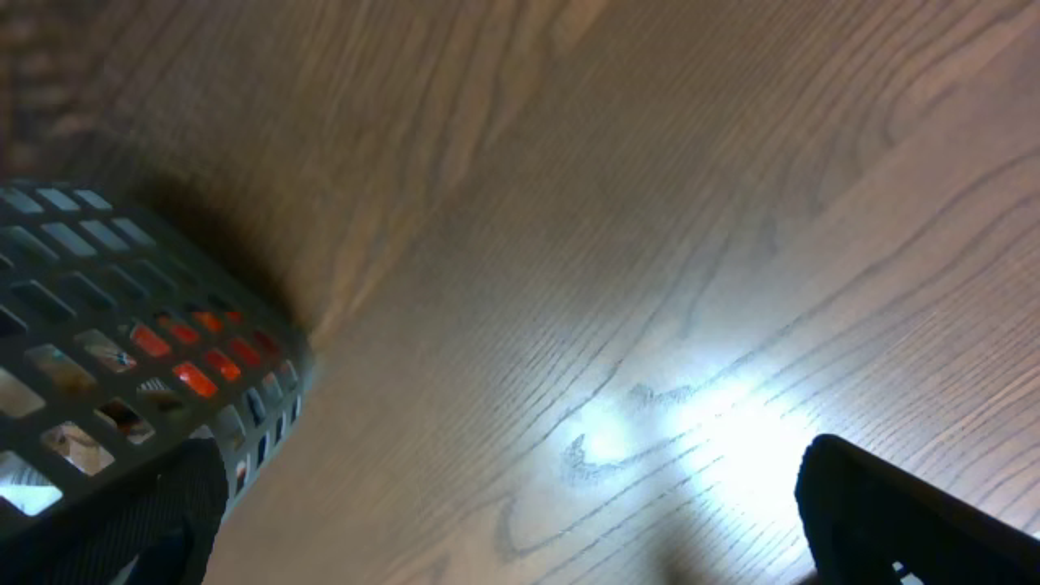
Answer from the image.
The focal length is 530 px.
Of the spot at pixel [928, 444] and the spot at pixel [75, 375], the spot at pixel [928, 444] is lower.
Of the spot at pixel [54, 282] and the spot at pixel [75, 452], the spot at pixel [75, 452] is higher.
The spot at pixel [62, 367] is 6.5 in above the tabletop.
